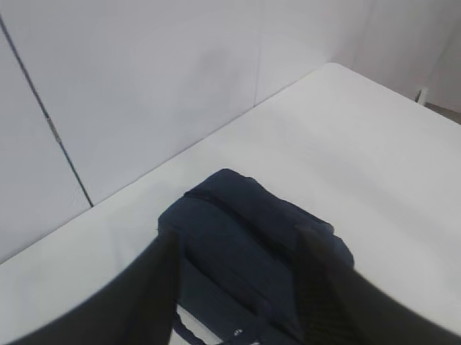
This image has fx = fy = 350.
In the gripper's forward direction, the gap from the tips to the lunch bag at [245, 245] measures 21.1 cm.
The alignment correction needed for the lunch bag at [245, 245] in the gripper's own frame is 1.1 cm right and 13.8 cm down.
